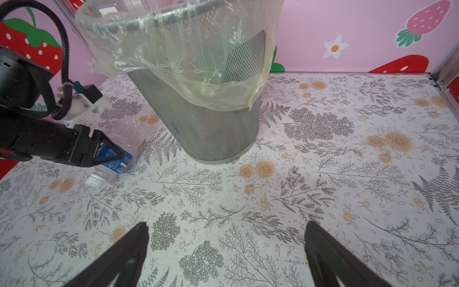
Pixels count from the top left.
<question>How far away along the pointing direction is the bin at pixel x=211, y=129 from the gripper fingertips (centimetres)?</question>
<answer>18.4 centimetres.</answer>
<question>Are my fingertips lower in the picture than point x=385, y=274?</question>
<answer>No.</answer>
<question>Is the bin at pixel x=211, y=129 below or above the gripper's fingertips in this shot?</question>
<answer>Above.</answer>
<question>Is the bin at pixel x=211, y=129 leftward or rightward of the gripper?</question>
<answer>Left.</answer>
